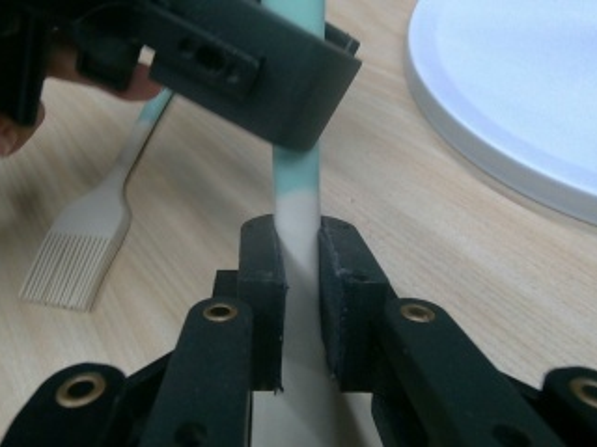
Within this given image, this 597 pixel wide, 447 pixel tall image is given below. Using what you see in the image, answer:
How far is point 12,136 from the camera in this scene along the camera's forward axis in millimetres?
129

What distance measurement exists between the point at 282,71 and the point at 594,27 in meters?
0.192

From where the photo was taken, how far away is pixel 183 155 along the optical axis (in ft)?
0.609

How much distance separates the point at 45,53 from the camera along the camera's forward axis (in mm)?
112

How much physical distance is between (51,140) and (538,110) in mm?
226

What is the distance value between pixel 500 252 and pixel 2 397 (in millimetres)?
177

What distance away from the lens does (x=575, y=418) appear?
5.5 centimetres

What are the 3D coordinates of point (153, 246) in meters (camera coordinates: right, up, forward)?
(-0.058, -0.009, 0.158)

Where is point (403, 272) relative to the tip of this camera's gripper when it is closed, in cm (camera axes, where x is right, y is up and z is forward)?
(3.8, -1.0, 3.0)

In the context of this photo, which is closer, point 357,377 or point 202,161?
point 357,377

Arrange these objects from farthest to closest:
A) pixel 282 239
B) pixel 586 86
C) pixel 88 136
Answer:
pixel 88 136
pixel 586 86
pixel 282 239

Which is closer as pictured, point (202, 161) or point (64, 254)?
point (64, 254)

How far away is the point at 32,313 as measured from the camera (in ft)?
0.478

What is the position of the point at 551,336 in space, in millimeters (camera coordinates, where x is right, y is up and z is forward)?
(74, -33, 128)

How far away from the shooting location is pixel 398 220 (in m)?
0.155

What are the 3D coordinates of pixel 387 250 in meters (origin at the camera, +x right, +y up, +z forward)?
(0.031, -0.010, 0.148)

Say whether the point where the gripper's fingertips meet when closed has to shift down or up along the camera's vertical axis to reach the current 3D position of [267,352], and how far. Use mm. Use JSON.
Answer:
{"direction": "down", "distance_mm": 17}

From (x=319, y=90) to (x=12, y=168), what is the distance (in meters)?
0.196

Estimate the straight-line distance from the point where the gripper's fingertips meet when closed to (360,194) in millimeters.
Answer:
60

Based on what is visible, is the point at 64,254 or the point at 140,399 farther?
the point at 64,254

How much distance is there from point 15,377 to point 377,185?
5.95 inches

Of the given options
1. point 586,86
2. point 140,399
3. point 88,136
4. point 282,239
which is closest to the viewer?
point 140,399

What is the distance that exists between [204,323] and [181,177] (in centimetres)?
12.6

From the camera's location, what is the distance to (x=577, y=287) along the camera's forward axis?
13.5 centimetres

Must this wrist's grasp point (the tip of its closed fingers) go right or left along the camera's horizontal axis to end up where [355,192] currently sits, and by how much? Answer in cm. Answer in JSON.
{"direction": "right", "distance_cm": 2.5}

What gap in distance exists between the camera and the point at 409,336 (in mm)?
64

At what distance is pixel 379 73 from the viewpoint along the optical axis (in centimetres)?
20.4
